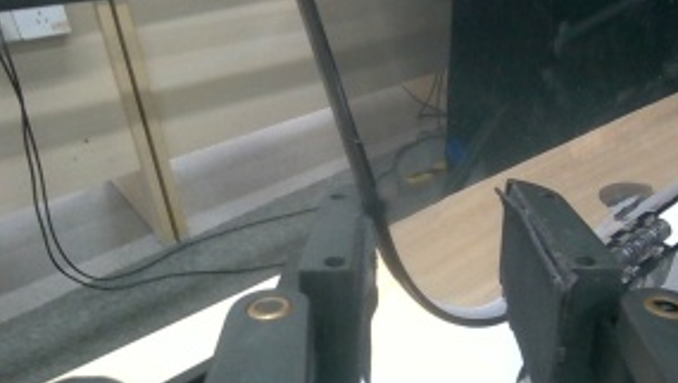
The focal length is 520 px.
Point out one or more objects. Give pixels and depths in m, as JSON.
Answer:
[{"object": "lid", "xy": [624, 39], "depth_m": 0.159}]

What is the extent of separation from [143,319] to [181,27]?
0.67 metres

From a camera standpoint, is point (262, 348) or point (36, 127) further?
point (36, 127)

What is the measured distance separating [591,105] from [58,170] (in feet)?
3.99

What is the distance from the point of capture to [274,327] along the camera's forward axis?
0.226 ft

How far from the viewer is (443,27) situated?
0.12 meters

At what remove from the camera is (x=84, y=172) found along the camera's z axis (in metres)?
1.20

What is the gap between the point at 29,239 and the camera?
1.48 meters

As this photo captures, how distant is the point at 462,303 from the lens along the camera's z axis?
0.11 m

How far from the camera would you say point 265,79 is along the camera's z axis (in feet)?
4.52

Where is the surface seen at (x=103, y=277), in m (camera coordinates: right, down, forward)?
(-0.582, 0.214, 1.336)

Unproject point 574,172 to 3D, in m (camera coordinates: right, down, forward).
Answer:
(0.071, -0.006, 0.148)

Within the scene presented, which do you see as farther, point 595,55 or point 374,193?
point 595,55

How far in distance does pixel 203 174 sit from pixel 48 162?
23.27 inches

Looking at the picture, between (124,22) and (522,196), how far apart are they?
1.19 m

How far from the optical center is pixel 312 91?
147.4 cm

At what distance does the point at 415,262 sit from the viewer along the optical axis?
0.11 meters

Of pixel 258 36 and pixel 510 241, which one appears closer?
pixel 510 241
